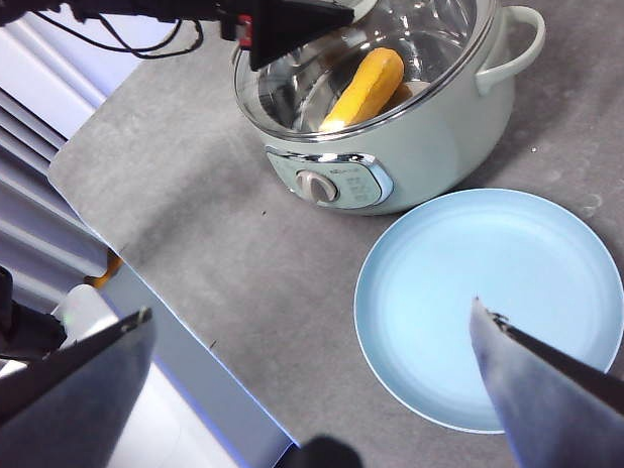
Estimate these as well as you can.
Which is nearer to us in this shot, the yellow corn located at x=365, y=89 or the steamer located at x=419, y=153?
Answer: The steamer is in front.
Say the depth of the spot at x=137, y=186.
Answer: Roughly 65.9 centimeters from the viewpoint.
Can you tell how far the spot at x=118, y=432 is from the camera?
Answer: 11.1 centimeters.
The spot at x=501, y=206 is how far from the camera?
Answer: Estimated at 39.5 centimeters.
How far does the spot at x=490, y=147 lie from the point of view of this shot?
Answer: I'd estimate 41.0 centimeters.
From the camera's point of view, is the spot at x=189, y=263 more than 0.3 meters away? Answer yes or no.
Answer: yes
